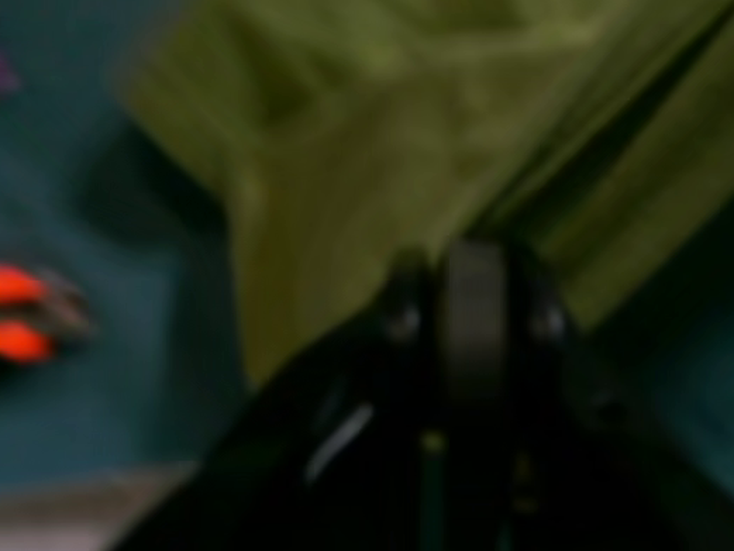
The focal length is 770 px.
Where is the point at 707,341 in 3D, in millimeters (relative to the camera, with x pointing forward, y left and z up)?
(254, -119, -23)

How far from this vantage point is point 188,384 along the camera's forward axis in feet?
0.886

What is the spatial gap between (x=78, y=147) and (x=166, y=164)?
3.1 centimetres

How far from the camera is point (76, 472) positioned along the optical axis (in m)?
0.270

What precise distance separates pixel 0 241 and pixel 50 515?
0.095m

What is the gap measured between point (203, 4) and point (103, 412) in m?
0.141

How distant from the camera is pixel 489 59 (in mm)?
254

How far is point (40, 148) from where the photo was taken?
0.283m

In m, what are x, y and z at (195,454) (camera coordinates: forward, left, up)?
(0.267, 0.058, -0.062)

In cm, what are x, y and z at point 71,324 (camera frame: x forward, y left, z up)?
(27.5, 9.9, -1.8)

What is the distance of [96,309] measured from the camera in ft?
0.905

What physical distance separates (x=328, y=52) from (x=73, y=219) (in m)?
0.104

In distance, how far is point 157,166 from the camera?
27.9cm

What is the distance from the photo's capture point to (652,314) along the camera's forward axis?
10.16 inches

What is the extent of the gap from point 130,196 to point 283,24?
78 mm

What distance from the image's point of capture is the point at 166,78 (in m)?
0.272

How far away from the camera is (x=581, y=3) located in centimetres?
26.1
